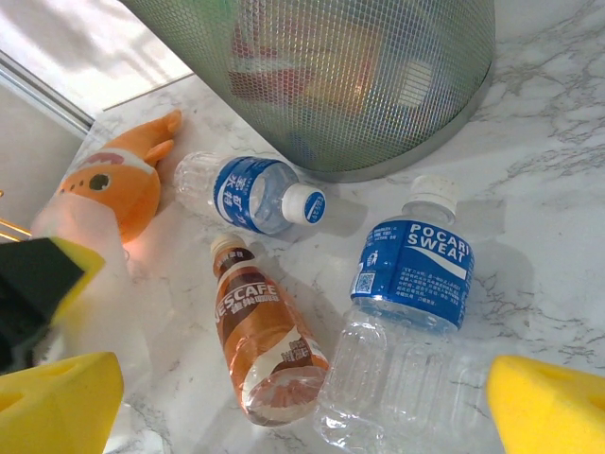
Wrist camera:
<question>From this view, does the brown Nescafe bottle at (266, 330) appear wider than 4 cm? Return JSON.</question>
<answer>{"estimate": true}</answer>
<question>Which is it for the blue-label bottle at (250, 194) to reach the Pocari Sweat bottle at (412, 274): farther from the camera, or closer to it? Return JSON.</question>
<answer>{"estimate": "closer"}</answer>
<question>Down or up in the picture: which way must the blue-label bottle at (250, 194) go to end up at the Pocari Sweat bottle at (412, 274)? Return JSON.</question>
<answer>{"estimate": "down"}</answer>
